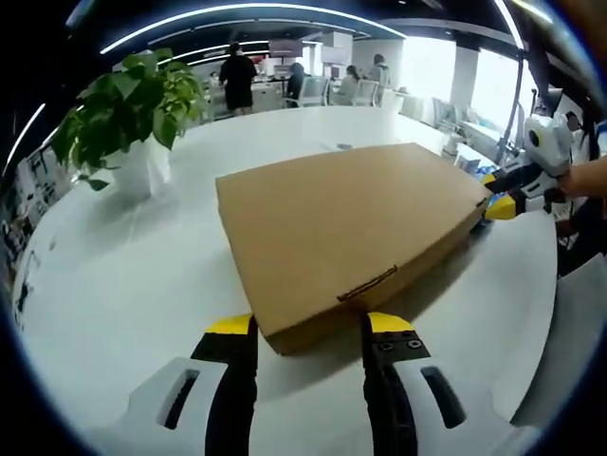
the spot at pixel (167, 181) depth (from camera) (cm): 35.5
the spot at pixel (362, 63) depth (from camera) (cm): 411.0
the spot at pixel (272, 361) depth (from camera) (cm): 14.0
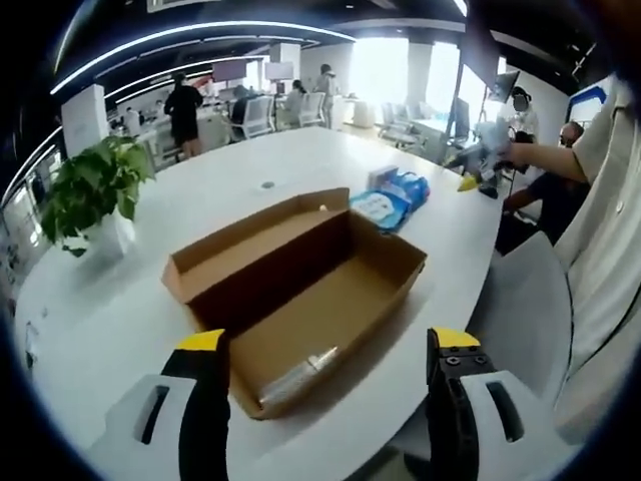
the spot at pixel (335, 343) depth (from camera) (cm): 26.6
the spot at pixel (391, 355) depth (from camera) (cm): 25.2
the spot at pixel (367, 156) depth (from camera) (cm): 81.8
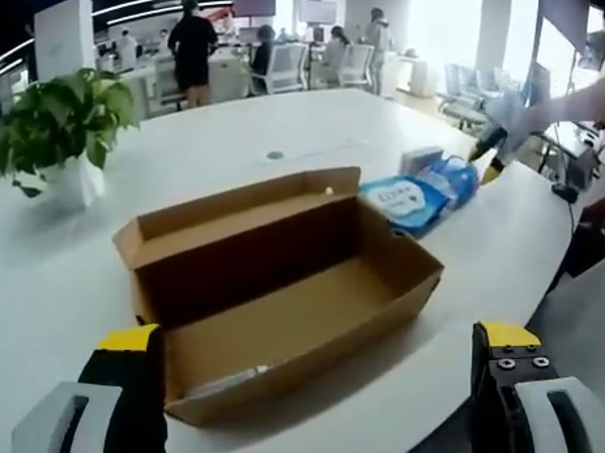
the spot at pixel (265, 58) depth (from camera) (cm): 233.6
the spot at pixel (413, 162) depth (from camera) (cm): 51.9
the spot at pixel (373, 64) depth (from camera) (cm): 307.5
